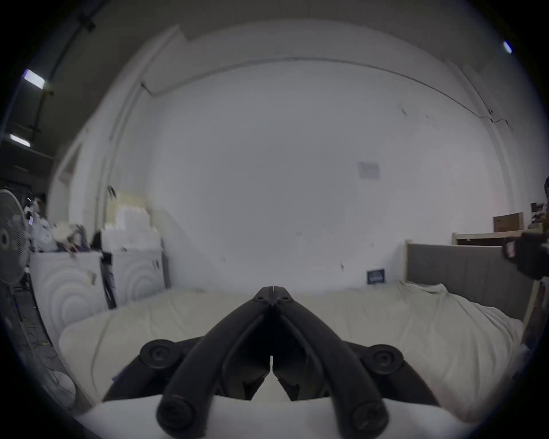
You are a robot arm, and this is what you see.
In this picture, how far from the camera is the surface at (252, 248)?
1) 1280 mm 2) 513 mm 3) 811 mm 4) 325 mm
1) 1280 mm
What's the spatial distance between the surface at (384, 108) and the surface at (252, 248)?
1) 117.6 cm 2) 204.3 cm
2) 204.3 cm
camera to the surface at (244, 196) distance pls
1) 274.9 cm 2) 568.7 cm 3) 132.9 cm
3) 132.9 cm
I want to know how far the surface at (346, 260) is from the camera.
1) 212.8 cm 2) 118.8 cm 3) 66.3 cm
2) 118.8 cm
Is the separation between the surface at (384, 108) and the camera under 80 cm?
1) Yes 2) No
2) No
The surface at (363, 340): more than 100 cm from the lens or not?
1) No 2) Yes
1) No
